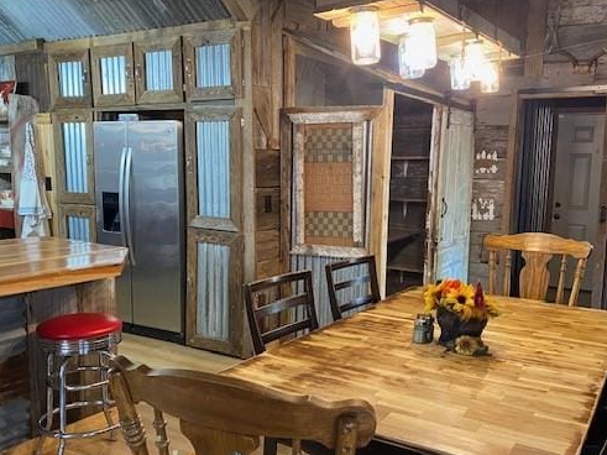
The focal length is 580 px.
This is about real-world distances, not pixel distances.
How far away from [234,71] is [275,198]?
945 mm

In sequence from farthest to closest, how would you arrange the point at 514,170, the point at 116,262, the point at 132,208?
1. the point at 514,170
2. the point at 132,208
3. the point at 116,262

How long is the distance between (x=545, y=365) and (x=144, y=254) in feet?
11.3

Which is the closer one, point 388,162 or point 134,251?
point 388,162

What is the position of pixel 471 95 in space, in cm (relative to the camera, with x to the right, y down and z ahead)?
(166, -130, 569)

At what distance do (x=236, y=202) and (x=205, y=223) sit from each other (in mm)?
346

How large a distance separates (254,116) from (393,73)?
1.41 meters

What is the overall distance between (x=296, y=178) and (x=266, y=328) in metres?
1.14

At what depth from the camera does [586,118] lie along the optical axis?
6.55 metres

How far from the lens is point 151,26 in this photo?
4.45 m

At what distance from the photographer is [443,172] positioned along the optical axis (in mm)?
4992

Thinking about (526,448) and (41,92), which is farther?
(41,92)

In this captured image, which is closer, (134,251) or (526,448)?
(526,448)

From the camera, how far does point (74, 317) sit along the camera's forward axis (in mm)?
2749

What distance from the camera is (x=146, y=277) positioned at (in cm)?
471

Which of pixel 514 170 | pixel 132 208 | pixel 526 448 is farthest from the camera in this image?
pixel 514 170

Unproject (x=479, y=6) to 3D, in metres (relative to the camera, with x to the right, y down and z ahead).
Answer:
(1.69, -2.12, 5.58)

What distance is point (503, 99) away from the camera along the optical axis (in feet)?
18.2

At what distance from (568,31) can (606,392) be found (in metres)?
3.84

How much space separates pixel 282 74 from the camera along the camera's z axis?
4295mm

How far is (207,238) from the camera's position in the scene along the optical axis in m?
4.39

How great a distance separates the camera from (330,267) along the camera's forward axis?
282cm

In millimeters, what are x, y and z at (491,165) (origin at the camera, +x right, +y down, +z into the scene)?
(1876, -622, 5706)
